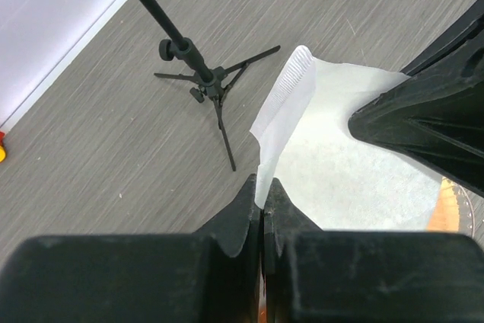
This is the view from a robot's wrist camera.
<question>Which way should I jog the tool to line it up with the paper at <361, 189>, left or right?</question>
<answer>right</answer>
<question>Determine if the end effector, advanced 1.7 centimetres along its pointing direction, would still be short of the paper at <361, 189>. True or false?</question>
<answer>false</answer>
